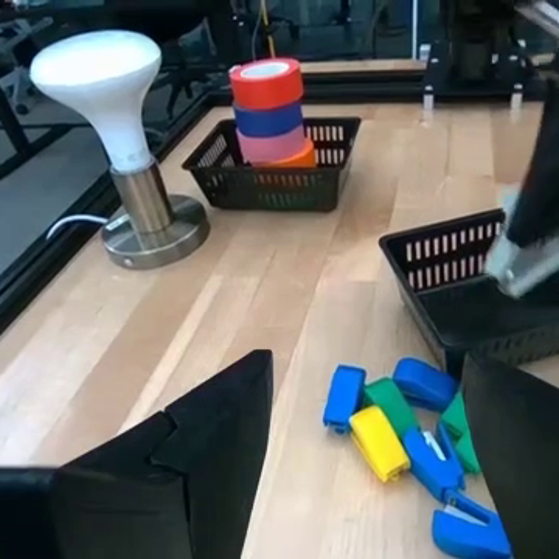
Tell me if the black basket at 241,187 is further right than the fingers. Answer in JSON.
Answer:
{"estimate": false}
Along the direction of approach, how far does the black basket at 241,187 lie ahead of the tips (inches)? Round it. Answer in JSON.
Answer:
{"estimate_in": 15}
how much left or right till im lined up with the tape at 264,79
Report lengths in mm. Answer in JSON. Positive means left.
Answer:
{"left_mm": 58}
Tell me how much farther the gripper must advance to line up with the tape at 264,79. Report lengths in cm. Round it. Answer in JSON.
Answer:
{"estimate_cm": 37}
